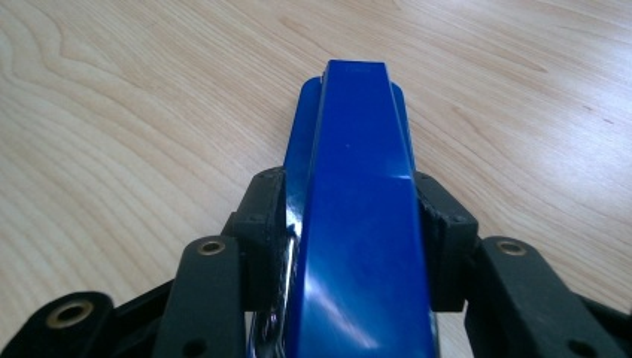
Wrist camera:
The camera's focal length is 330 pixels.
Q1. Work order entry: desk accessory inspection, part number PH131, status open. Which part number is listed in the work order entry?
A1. PH131

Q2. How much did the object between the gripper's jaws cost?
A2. The photo can't show what it cost, so I can't tell.

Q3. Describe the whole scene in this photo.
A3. A glossy blue object, which looks like a stapler, sits between the black jaws of a gripper. Behind it is a pale surface with a wood-grain pattern, and light reflects off both the surface and the blue object.

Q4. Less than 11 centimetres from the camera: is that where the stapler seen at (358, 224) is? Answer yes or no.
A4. yes

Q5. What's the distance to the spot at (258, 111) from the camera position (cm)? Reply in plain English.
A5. Judging by eye, the spot at (258, 111) is 16.0 centimetres from the camera.

